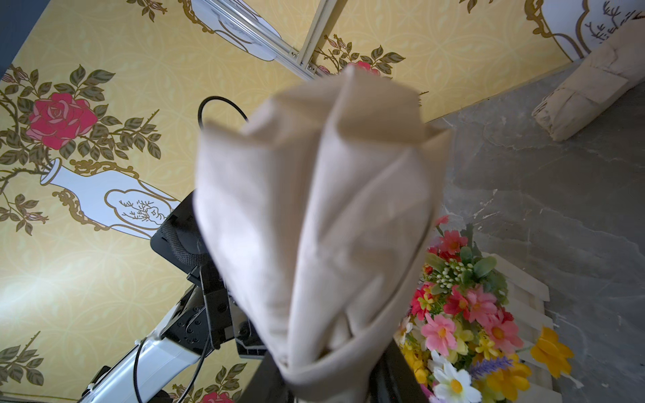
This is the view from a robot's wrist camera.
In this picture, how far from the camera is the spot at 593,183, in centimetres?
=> Looks like 29.2 cm.
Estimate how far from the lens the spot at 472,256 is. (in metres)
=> Looks like 0.227 m.
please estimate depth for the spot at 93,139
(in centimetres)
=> 58.4 cm, roughly.
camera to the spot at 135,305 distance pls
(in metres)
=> Depth: 0.623 m.
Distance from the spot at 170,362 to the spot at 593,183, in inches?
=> Straight line: 21.9 in.
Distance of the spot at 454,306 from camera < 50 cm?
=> Yes
